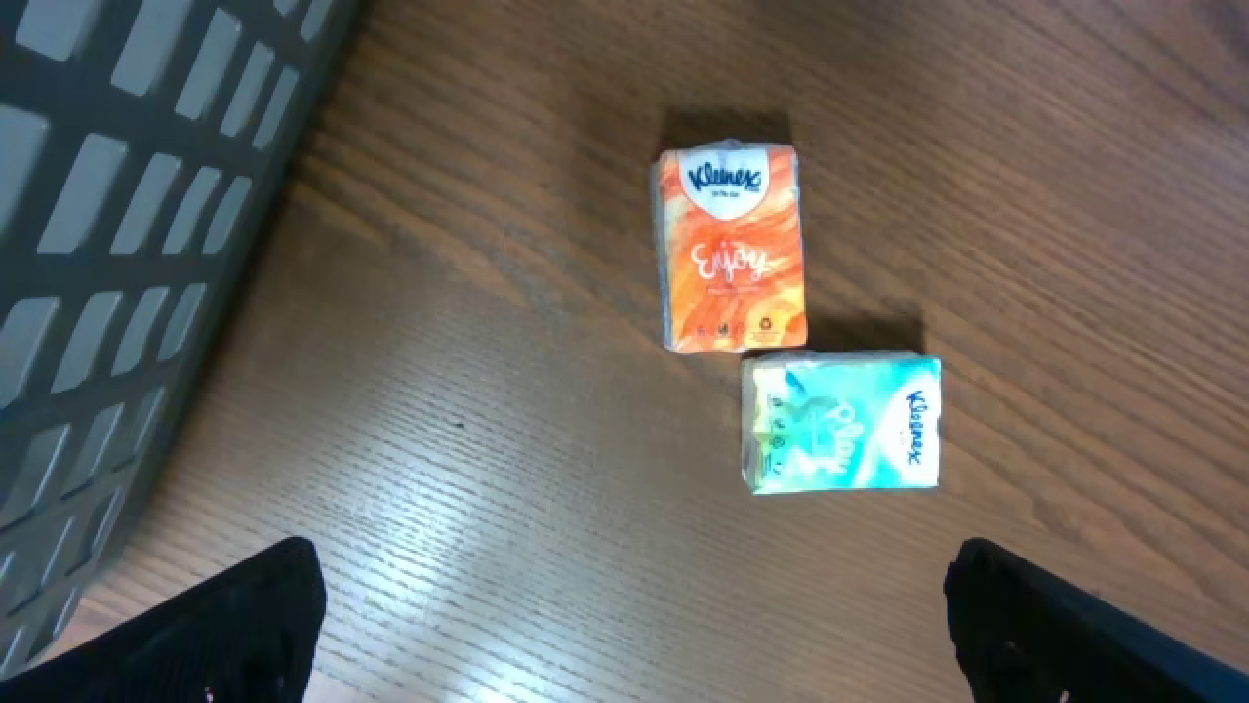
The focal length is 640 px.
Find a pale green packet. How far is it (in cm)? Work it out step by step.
Pixel: (840, 409)
Edge pixels: (744, 422), (937, 422)
Size in pixels = 937 − 744 = 193 px
True size ≈ 7.4 cm
Depth = focal length × true size / size in pixels = 640 × 7.4 / 193 = 24.5 cm
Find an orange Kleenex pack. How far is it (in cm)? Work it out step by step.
Pixel: (726, 182)
Edge pixels: (723, 143), (735, 350)
Size in pixels = √((735 − 723)² + (350 − 143)²) = 207 px
True size ≈ 7.5 cm
Depth = focal length × true size / size in pixels = 640 × 7.5 / 207 = 23.2 cm
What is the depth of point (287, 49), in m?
0.187
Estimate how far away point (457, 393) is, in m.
0.256
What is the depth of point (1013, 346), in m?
0.274
